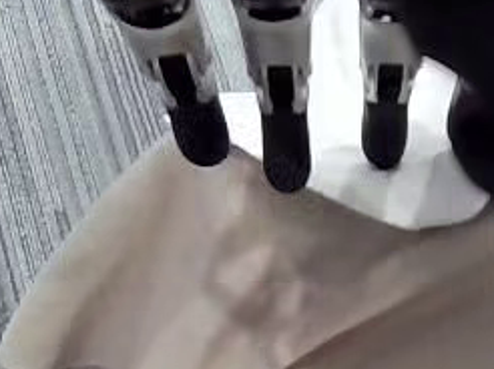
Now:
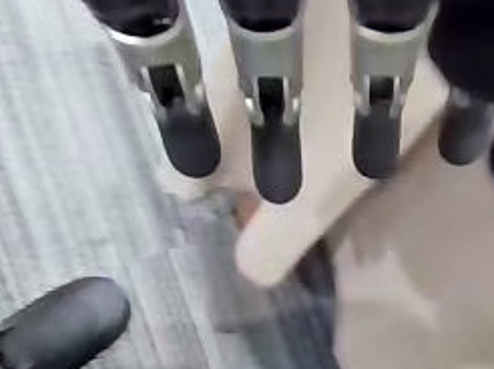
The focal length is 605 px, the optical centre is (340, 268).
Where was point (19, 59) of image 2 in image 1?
out of view
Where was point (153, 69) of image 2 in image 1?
on the gripper
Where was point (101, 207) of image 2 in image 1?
out of view
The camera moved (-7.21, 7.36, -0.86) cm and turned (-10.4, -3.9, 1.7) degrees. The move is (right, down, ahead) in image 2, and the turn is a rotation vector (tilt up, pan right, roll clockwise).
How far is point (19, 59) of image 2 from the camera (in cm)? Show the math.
In image 1: out of view, so can't triangulate
Depth ≈ 56.4 cm
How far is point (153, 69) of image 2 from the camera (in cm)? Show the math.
In image 1: it moves with the camera, so can't triangulate
Depth ≈ 13.3 cm
